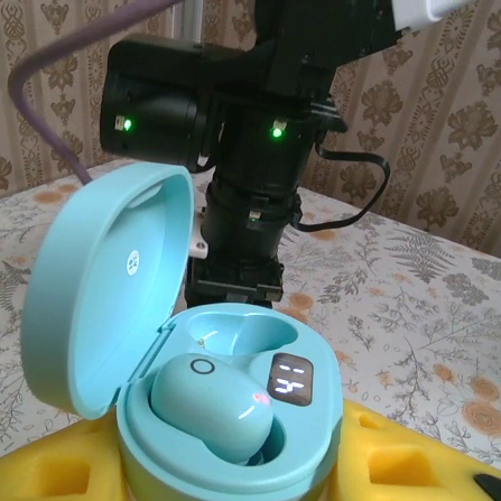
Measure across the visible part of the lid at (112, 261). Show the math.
Physical span ≈ 4.6 cm
Edges: (59, 407), (148, 164)
Span in pixels = √((148 - 59)² + (407 - 164)²) = 259 px
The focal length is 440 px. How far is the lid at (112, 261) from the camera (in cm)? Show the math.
Depth = focal length × physical span / span in pixels = 440 × 4.6 / 259 = 7.8 cm
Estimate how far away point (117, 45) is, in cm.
23.2
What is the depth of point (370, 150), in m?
0.752
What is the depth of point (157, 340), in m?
0.098
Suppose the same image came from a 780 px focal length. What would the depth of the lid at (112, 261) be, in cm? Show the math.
Depth = focal length × physical span / span in pixels = 780 × 4.6 / 259 = 13.9 cm
